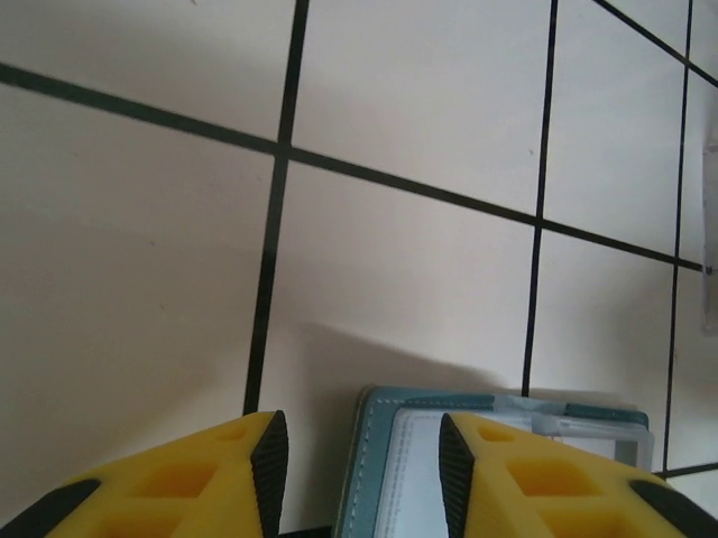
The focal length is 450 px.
### What's the depth of the spot at pixel x=435, y=361 in this frame?
13.9 centimetres.

### Determine the distance from the spot at pixel x=592, y=87 to the spot at pixel x=389, y=194.
It's about 11.4 centimetres.

### Give the depth of the spot at pixel x=389, y=194 relative to the camera.
13.1 centimetres or so.

### Relative to the spot at pixel x=592, y=87, how far back does the spot at pixel x=689, y=223 sit?
About 3.7 centimetres further away.

### Tell me which of the spot at pixel x=367, y=361 and the spot at pixel x=527, y=50 is more distant from the lens.
The spot at pixel x=527, y=50, by depth.

### Please report the distance between the lens and the spot at pixel x=353, y=105.
I'd estimate 12.6 centimetres.

### what's the real distance the spot at pixel x=353, y=105 to the spot at pixel x=435, y=361
Looks like 8.0 centimetres.

